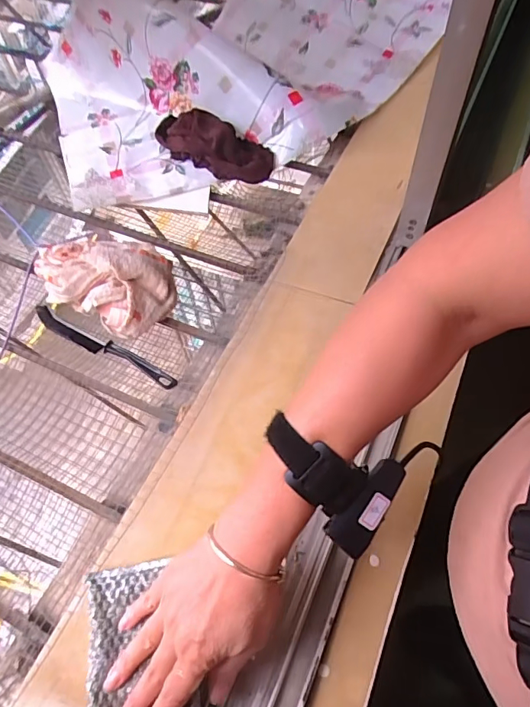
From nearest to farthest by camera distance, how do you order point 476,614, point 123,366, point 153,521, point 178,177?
point 476,614 < point 153,521 < point 123,366 < point 178,177

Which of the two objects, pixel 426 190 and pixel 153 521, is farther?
pixel 426 190

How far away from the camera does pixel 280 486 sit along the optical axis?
0.308 meters

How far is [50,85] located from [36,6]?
40.7 cm

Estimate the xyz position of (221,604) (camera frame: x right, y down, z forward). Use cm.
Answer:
(-3.0, 17.1, 32.5)

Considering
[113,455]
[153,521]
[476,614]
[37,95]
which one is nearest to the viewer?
[476,614]

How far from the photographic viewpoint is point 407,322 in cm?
27.8

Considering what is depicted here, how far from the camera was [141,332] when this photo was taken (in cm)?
55.2

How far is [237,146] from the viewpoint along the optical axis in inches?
27.24

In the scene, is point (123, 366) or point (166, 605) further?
point (123, 366)

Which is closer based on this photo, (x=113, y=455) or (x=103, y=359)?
(x=113, y=455)

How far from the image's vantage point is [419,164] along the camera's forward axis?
51.4 cm

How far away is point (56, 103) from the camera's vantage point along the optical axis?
2.627 ft

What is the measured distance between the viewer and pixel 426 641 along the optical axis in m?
0.902

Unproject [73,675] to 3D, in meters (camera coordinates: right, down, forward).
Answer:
(-0.155, 0.260, 0.386)

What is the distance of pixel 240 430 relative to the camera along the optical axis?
1.572ft

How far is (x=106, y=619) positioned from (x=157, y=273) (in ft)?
1.163

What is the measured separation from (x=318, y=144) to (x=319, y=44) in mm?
311

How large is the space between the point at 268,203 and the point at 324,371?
42.4cm

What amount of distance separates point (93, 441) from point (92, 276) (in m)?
0.186

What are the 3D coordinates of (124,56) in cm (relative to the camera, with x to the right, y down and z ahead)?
(-21.2, -44.8, 71.9)

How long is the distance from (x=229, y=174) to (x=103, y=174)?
186 millimetres

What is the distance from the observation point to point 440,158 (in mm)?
511
